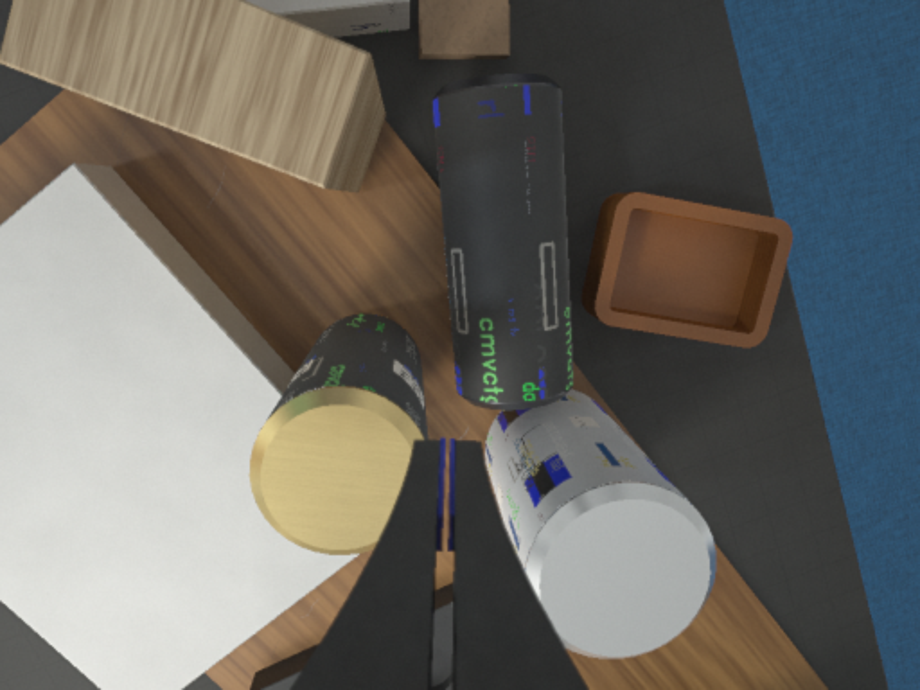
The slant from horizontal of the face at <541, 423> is 90°.
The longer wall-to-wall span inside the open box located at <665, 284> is 7.1 cm.
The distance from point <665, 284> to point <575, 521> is 15.1 cm.
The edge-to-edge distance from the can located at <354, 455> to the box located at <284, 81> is 5.5 cm.
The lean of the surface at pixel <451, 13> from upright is 90°.
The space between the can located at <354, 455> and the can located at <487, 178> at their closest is 1.5 cm.
